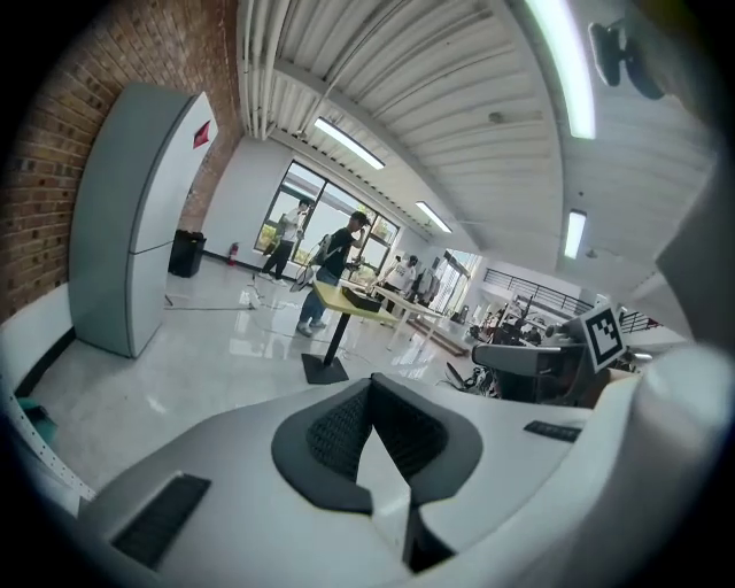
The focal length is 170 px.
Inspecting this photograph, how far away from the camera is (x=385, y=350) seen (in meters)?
2.447

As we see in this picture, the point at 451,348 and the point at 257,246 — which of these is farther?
the point at 451,348

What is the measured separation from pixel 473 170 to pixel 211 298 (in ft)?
12.281

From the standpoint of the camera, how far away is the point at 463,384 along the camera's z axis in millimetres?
2052

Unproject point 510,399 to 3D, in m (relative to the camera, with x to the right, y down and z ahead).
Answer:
(0.178, 0.138, 0.165)

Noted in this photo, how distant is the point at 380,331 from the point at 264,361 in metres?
2.236

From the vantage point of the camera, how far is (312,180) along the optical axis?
3.511m

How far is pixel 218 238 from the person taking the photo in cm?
266.3

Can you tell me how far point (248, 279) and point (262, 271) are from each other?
47.5 cm

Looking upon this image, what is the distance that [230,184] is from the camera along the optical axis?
2437 millimetres

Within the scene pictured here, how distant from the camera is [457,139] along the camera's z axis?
1545 millimetres

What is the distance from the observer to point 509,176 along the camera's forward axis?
1.634 metres

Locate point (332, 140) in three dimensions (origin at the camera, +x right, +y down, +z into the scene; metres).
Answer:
(-0.700, -2.762, 2.543)

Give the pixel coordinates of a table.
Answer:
(346, 302)

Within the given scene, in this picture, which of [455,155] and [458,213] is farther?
[458,213]

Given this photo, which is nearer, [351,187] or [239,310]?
[239,310]

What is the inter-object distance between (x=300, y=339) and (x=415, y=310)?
1.608 metres

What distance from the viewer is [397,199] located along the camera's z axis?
13.381ft
